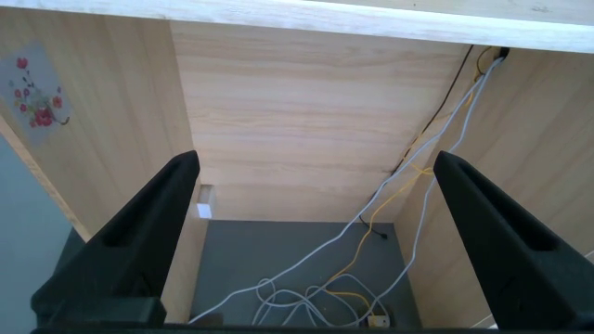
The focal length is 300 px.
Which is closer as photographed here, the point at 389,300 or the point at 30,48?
the point at 30,48

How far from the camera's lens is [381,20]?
19.7 cm

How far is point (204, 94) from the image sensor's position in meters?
0.753

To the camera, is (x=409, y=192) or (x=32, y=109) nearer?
(x=32, y=109)

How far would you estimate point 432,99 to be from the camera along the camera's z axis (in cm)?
80.1

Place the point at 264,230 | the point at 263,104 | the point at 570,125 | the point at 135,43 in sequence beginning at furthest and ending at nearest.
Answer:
1. the point at 264,230
2. the point at 263,104
3. the point at 570,125
4. the point at 135,43

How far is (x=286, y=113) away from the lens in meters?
0.812

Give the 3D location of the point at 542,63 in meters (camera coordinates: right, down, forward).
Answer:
(0.478, -0.226, 0.589)

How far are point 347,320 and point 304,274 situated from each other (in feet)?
0.648

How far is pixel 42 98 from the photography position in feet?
1.033

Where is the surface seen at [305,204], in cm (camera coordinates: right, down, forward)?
(3.5, 9.4, 110.7)

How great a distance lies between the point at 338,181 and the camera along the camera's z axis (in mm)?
1025

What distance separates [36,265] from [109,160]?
72.0cm

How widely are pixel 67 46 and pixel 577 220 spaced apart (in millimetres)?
797

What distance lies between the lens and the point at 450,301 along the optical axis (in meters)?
0.857

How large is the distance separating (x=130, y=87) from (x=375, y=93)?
55.8cm

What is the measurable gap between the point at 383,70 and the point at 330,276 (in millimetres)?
683

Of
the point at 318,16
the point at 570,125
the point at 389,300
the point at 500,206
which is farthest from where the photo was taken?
the point at 389,300

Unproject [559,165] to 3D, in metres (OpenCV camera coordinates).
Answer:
(0.481, -0.026, 0.559)

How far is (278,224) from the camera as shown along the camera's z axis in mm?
1150

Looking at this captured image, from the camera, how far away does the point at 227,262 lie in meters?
1.051

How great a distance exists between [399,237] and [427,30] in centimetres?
102.9
